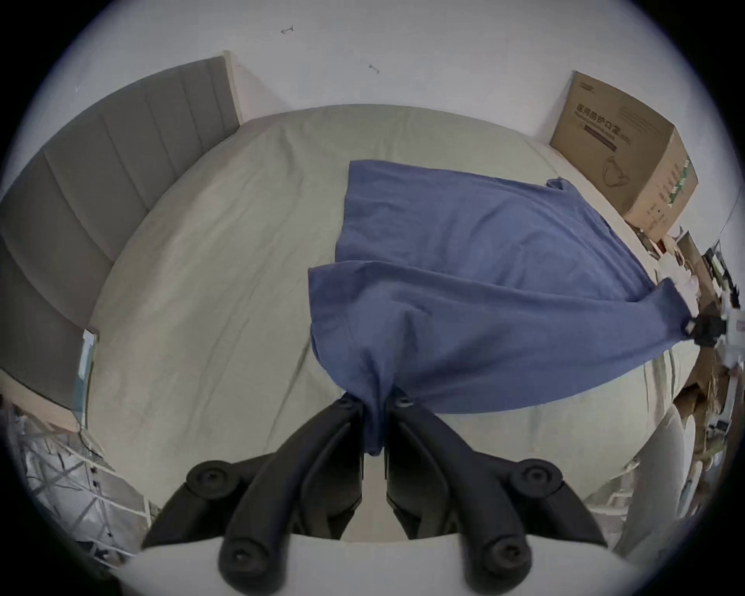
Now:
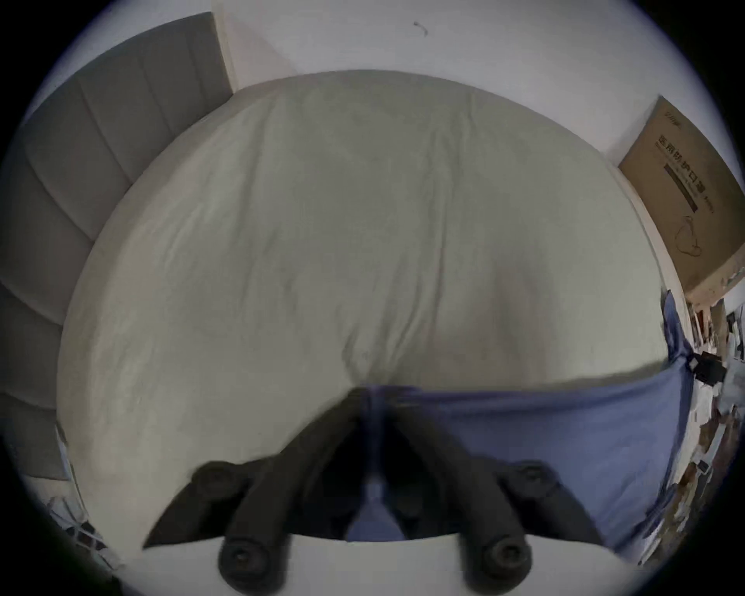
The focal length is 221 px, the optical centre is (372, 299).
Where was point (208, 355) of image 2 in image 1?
[283, 204]
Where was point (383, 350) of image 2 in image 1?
[367, 191]
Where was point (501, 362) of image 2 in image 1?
[421, 194]
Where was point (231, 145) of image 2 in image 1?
[265, 145]
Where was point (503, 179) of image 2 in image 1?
[424, 147]
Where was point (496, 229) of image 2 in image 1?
[416, 162]
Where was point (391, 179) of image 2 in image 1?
[364, 151]
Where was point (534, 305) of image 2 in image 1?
[437, 181]
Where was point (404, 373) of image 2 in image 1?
[377, 196]
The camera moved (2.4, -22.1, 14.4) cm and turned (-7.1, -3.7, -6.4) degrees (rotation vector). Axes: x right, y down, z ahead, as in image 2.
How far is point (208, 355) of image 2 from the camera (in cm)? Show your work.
In image 1: (283, 204)
Lens distortion: too large to triangulate
Depth ≈ 12.5 cm
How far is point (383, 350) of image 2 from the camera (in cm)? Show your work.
In image 1: (367, 191)
Lens distortion: too large to triangulate
Depth ≈ 13.0 cm
